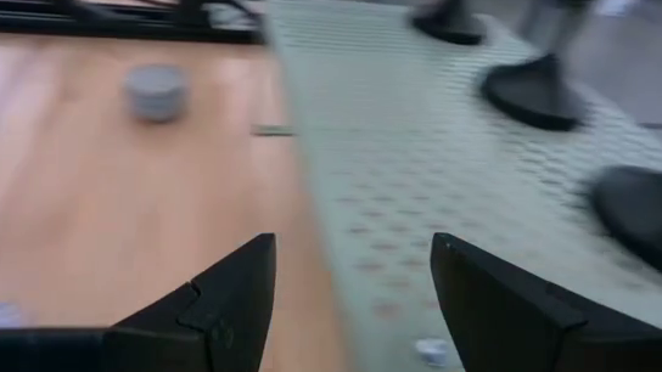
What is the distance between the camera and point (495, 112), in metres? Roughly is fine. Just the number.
0.23
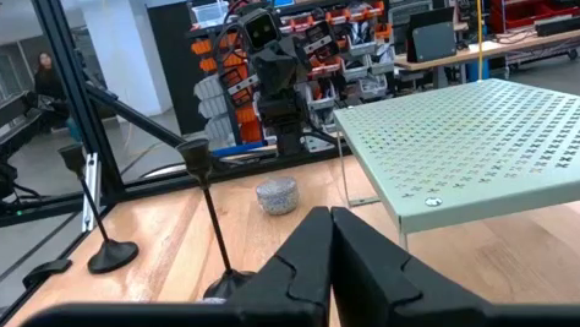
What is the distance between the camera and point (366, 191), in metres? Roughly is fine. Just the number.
0.59
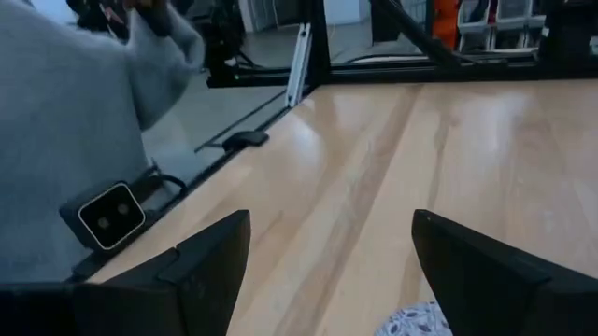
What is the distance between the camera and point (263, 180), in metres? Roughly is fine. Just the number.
0.31
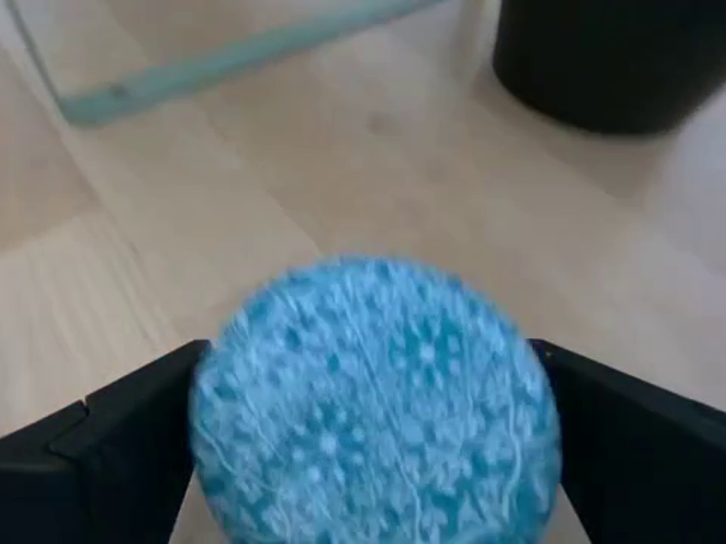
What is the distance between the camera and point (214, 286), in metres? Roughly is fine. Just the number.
0.14
